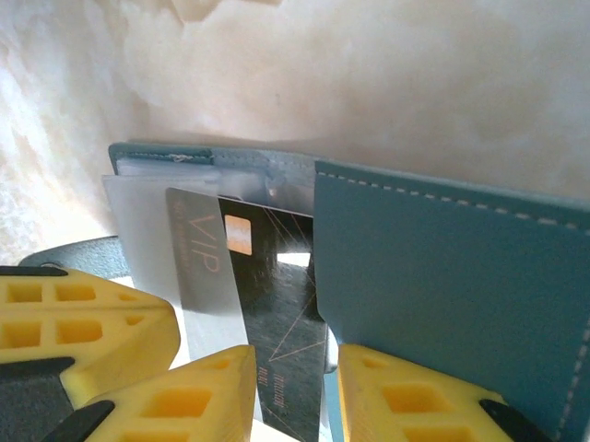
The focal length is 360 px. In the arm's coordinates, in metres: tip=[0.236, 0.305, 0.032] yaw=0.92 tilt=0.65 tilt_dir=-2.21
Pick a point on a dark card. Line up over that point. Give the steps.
Dark card: pixel (277, 295)
Spot straight below the gripper: (319, 339)
Gap right in the image ≈ -0.013 m
Gap up in the image ≈ 0.010 m
Image right, in the arm's axes = (cos(yaw), sin(yaw)) = (cos(0.92), sin(0.92)) = (0.606, 0.796)
Image up, in the arm's axes = (-sin(yaw), cos(yaw)) = (-0.796, 0.606)
Move = gap right × image right + gap up × image up = -0.013 × (0.606, 0.796) + 0.010 × (-0.796, 0.606) = (-0.016, -0.004) m
Target = tip + move = (0.236, 0.305) + (-0.016, -0.004) = (0.220, 0.301) m
Distance to move = √((-0.016)² + (-0.004)²) = 0.016 m
Lined up already (within 0.02 m)? 0.016 < 0.02, so yes
